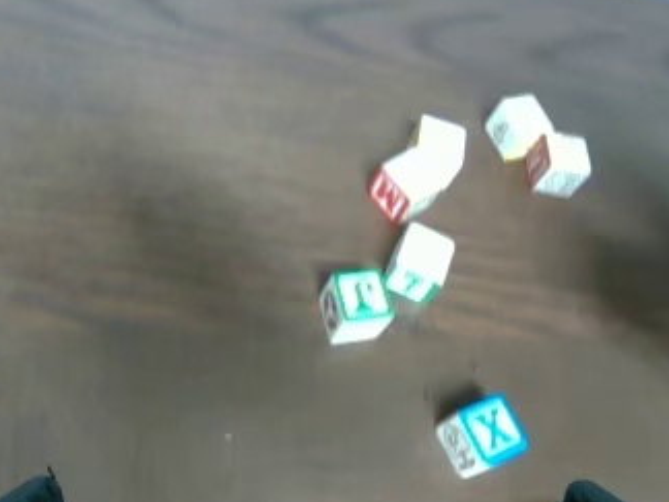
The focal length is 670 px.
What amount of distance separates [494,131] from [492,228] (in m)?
0.076

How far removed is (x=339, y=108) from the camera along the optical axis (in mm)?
464

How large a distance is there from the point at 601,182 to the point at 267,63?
0.843ft

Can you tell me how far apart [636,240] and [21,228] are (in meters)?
0.402

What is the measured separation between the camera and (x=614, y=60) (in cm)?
57.3

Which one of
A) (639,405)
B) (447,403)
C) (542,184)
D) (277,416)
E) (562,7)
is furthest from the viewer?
(562,7)

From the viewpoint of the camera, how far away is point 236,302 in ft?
1.226

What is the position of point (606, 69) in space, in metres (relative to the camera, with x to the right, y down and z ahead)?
(0.223, -0.149, 0.564)

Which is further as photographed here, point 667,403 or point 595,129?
point 595,129

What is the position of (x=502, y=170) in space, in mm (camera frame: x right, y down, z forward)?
(118, -56, 478)

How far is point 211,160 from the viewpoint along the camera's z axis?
416 mm

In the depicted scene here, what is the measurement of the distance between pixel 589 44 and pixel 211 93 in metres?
0.331

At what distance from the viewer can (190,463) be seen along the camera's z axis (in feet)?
1.067

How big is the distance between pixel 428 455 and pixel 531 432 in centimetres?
6.7

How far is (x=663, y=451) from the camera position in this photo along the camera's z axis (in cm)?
40.2

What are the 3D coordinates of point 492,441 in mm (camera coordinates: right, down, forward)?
(81, 97, 342)

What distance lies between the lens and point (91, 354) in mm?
338

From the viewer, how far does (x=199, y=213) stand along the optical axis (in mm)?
395

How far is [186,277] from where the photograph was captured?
0.373 meters

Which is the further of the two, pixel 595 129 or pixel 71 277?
pixel 595 129

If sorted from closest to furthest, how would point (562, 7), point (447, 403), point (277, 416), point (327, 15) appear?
point (277, 416) → point (447, 403) → point (327, 15) → point (562, 7)

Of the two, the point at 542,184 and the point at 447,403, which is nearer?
the point at 447,403

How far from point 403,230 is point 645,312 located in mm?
173
